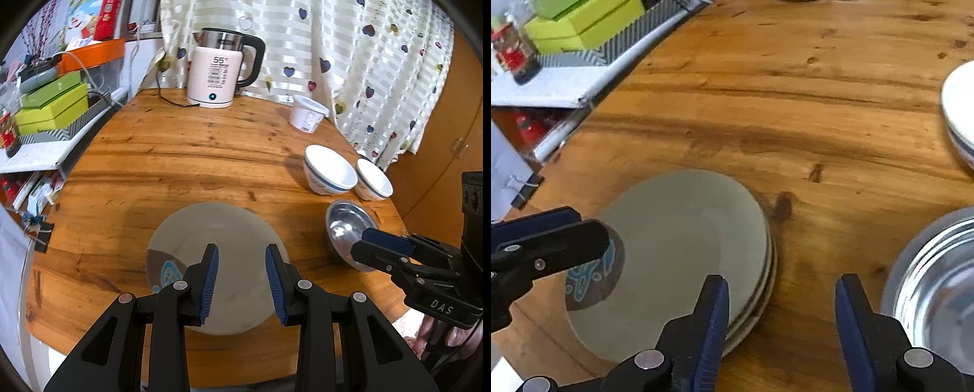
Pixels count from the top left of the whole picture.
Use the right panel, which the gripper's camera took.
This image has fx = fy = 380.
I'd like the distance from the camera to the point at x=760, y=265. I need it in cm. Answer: The point at x=760, y=265 sits about 21.5 centimeters away.
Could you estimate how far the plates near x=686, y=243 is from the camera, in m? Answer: The depth is 0.260 meters.
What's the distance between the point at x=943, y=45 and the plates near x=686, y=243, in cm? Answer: Around 33.3 centimeters.
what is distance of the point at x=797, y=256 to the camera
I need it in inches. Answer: Its depth is about 9.8 inches.
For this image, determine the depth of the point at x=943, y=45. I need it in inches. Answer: It's roughly 13.5 inches from the lens.
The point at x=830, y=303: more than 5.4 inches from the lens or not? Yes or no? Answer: Yes.
